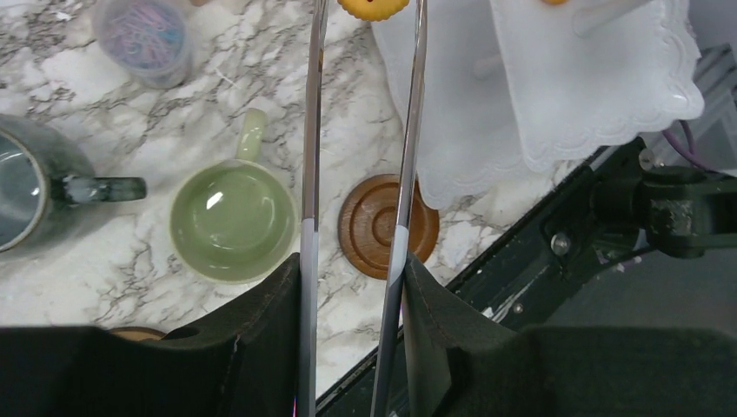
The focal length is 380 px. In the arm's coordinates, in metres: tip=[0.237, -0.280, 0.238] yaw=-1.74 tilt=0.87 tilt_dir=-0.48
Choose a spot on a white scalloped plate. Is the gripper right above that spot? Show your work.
White scalloped plate: at (602, 87)
Spot straight below the gripper: (291, 226)
Gap right in the picture ~ 0.233 m
Gap up in the picture ~ 0.111 m
Picture right, in the arm's axes = (cos(yaw), sin(yaw)) = (cos(-1.74), sin(-1.74)) = (-0.168, -0.986)
Picture up, in the arm's axes = (-sin(yaw), cos(yaw)) = (0.986, -0.168)
Move = gap right * picture right + gap up * picture up = 0.233 * (-0.168, -0.986) + 0.111 * (0.986, -0.168) = (0.070, -0.248) m
Target = tip + move = (0.237, -0.280) + (0.070, -0.248) = (0.307, -0.528) m
Distance to move = sqrt(0.070**2 + (-0.248)**2) = 0.258 m
Lined up (within 0.02 m)? 0.258 >= 0.02, so no
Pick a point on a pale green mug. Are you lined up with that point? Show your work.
Pale green mug: at (234, 221)
Spot straight below the gripper: (291, 226)
Gap right in the picture ~ -0.041 m
Gap up in the picture ~ 0.002 m
Picture right, in the arm's axes = (cos(yaw), sin(yaw)) = (cos(-1.74), sin(-1.74)) = (-0.168, -0.986)
Picture up, in the arm's axes = (-sin(yaw), cos(yaw)) = (0.986, -0.168)
Move = gap right * picture right + gap up * picture up = -0.041 * (-0.168, -0.986) + 0.002 * (0.986, -0.168) = (0.009, 0.040) m
Target = tip + move = (0.237, -0.280) + (0.009, 0.040) = (0.246, -0.240) m
Distance to move = sqrt(0.009**2 + 0.040**2) = 0.041 m
Lined up (within 0.02 m)? 0.041 >= 0.02, so no
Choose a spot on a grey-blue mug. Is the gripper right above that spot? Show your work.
Grey-blue mug: at (49, 182)
Spot straight below the gripper: (291, 226)
Gap right in the picture ~ -0.147 m
Gap up in the picture ~ 0.033 m
Picture right, in the arm's axes = (cos(yaw), sin(yaw)) = (cos(-1.74), sin(-1.74)) = (-0.168, -0.986)
Picture up, in the arm's axes = (-sin(yaw), cos(yaw)) = (0.986, -0.168)
Move = gap right * picture right + gap up * picture up = -0.147 * (-0.168, -0.986) + 0.033 * (0.986, -0.168) = (0.057, 0.139) m
Target = tip + move = (0.237, -0.280) + (0.057, 0.139) = (0.294, -0.141) m
Distance to move = sqrt(0.057**2 + 0.139**2) = 0.150 m
Lined up (within 0.02 m)? 0.150 >= 0.02, so no
